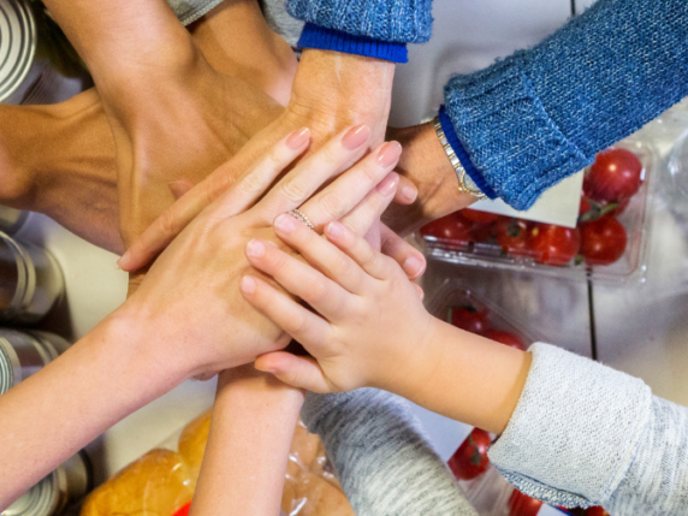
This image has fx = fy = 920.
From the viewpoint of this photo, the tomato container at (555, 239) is 64.9 cm away.
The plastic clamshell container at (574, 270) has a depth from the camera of 66.2 cm.
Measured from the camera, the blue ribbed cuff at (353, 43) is 52.7 cm away.
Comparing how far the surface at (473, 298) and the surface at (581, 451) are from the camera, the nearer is the surface at (581, 451).
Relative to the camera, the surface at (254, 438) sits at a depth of 53.8 cm.
